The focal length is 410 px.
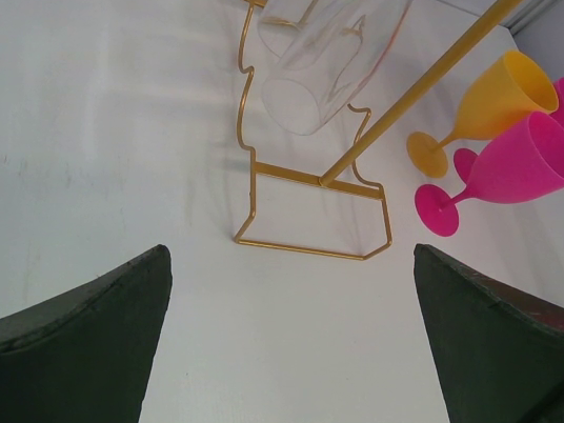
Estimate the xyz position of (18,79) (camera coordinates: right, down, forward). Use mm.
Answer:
(-229, -115, 359)

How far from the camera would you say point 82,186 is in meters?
0.346

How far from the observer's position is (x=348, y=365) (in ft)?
1.263

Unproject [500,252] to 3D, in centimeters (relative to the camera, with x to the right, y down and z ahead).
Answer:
(30.3, 5.6, 55.5)

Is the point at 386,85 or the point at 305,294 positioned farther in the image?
the point at 386,85

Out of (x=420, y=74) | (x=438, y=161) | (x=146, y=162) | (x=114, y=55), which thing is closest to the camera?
(x=146, y=162)

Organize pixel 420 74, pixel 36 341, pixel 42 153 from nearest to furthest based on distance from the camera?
pixel 36 341, pixel 42 153, pixel 420 74

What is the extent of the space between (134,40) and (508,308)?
44.6 cm

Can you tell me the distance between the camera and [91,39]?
1.333 ft

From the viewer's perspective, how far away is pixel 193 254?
14.30 inches

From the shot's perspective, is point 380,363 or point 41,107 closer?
point 41,107

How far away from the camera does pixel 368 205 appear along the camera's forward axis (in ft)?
1.573

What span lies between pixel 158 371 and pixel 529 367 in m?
0.292

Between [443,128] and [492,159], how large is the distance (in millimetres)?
210

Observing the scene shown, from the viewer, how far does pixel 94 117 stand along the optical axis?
1.230ft

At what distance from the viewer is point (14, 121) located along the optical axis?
0.343 m

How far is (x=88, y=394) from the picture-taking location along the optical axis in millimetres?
92

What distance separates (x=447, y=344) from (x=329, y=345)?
0.284 metres

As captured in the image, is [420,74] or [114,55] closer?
[114,55]

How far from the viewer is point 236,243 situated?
0.386 m

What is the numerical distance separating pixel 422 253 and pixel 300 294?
26.4cm

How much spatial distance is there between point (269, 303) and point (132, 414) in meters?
0.264

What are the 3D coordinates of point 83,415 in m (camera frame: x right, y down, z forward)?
(-0.043, 0.044, 0.090)
